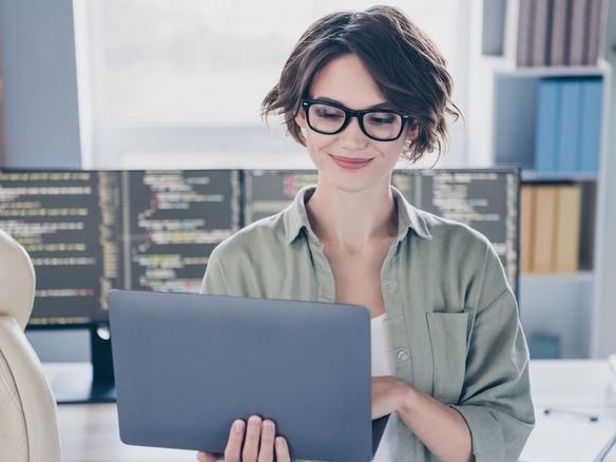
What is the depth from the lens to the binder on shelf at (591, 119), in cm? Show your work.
Opposite edges: (593, 78), (590, 172)
Physical size across the line of sight ≈ 30.1 cm
Apparent size = √((593 - 590)² + (172 - 78)²) = 94 px
Focal length ≈ 990 px
Depth = focal length × physical size / apparent size = 990 × 30.1 / 94 = 317.0 cm
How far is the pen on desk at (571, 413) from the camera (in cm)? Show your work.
Opposite edges: (543, 410), (599, 419)
Physical size across the line of sight ≈ 11.6 cm
Apparent size = √((599 - 543)² + (419 - 410)²) = 57 px
Depth = focal length × physical size / apparent size = 990 × 11.6 / 57 = 201.5 cm
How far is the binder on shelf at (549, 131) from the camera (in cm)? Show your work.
Opposite edges: (549, 79), (546, 172)
Physical size across the line of sight ≈ 30.3 cm
Apparent size = √((549 - 546)² + (172 - 79)²) = 93 px
Depth = focal length × physical size / apparent size = 990 × 30.3 / 93 = 322.5 cm
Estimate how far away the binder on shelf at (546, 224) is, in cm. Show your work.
Opposite edges: (546, 185), (542, 273)
Physical size across the line of sight ≈ 28.9 cm
Apparent size = √((546 - 542)² + (273 - 185)²) = 88 px
Depth = focal length × physical size / apparent size = 990 × 28.9 / 88 = 325.1 cm
